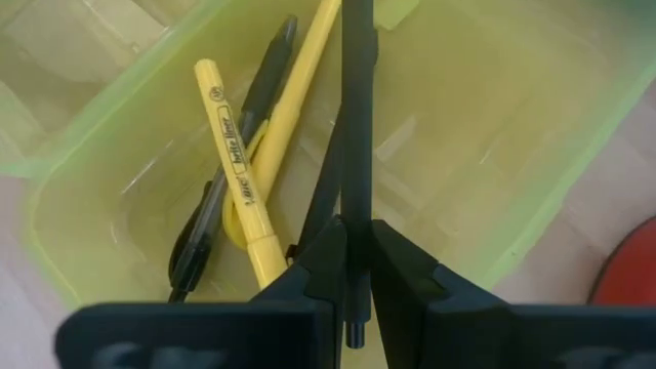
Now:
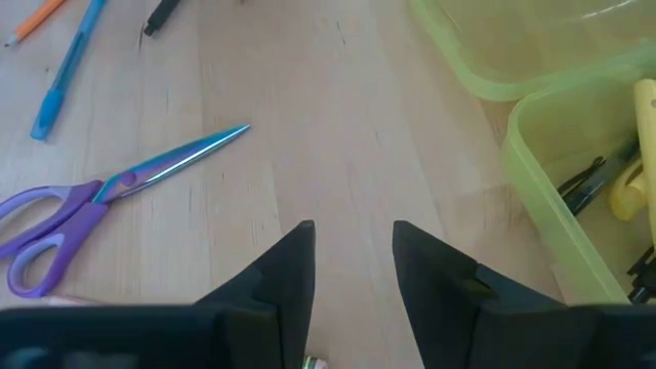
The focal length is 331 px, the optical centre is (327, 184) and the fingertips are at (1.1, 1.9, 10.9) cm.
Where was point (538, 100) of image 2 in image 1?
[60, 170]
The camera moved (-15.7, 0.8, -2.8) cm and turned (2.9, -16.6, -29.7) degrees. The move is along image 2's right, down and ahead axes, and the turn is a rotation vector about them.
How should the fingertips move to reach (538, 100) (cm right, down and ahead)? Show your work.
Same point in image 1: (60, 170)
Lens distortion: small
Without the rotation = (60, 170) rotated by (-2.9, 16.6, 29.7) degrees = (219, 99)
Shift in x = 219 − 538 = -319 px
Pixels from centre = 219 − 327 = -108 px
Depth = (focal length × move right − pixels from centre × move ahead) / shift = (331 × (-15.7) − (-108) × (-2.8)) / (-319) = (-5196.7 − 302.4) / (-319) = -5499.1 / (-319) = 17.2 cm
Right of the camera = (x − centre x) × depth / focal length = (538 − 327) × 17.2 / 331 = 11.0 cm
Down from the camera = (y − centre y) × depth / focal length = (100 − 184) × 17.2 / 331 = -4.4 cm
Offset = (right, down, depth) − fingertips = (11.0, -4.4, 17.2) − (1.1, 1.9, 10.9) = (9.9, -6.3, 6.3) cm
Would closing now pinch that exact spot? no
